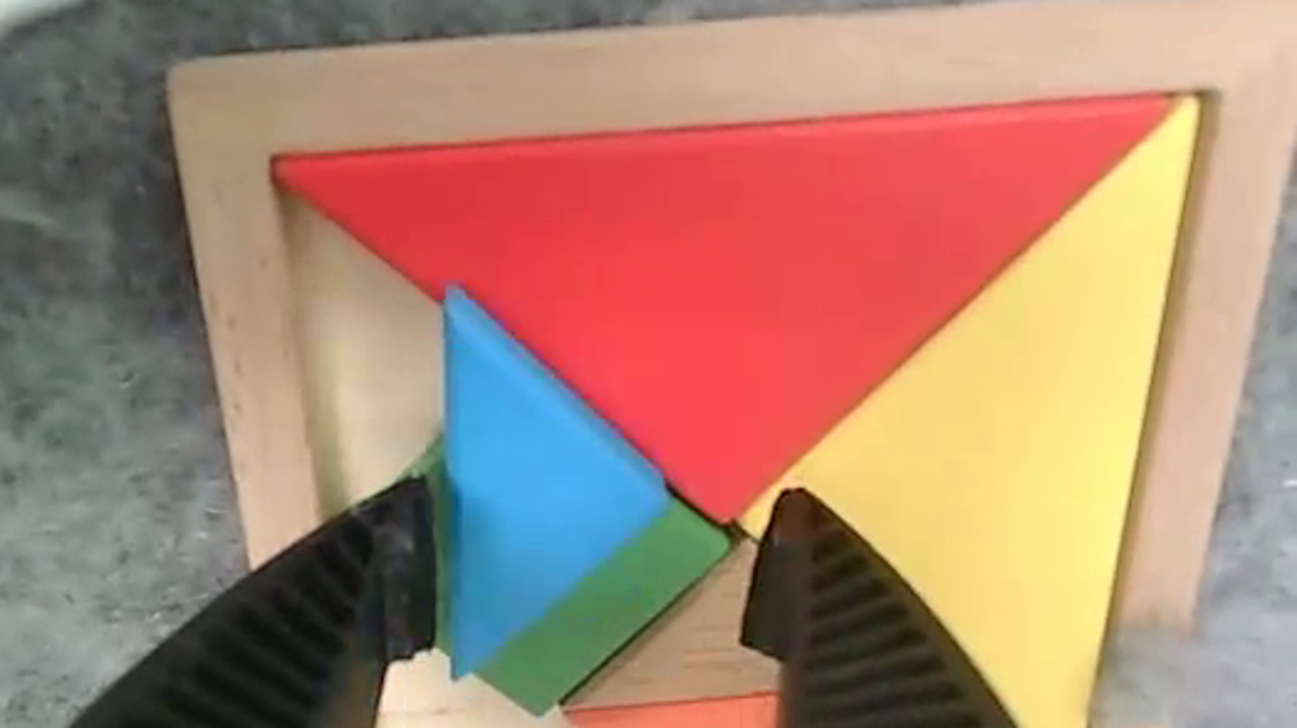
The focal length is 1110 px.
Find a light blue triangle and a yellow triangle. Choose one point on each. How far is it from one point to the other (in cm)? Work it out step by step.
Light blue triangle: pixel (550, 489), depth ≈ 12.1 cm
Yellow triangle: pixel (986, 464), depth ≈ 13.4 cm
Difference across the image ≈ 5.2 cm
Depth difference = 13.4 - 12.1 = 1.3 cm
Total distance = √(difference across the image² + depth difference²) = √(5.2² + 1.3²) = 5.4 cm
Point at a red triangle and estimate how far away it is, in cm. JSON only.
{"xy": [721, 283], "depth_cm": 12.2}
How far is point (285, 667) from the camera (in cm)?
9.5
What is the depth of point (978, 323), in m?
0.126
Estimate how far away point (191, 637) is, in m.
0.096
